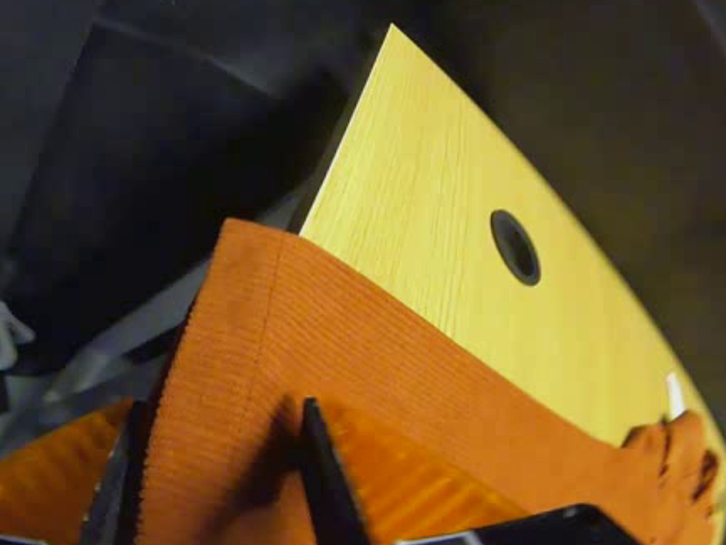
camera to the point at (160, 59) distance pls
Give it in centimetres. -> 36 cm.
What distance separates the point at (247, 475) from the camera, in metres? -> 0.12 m.
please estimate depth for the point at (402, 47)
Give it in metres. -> 0.33 m.
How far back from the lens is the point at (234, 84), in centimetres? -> 41 cm.
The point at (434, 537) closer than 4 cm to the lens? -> No.
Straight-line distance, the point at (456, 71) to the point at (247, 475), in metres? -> 0.34 m.
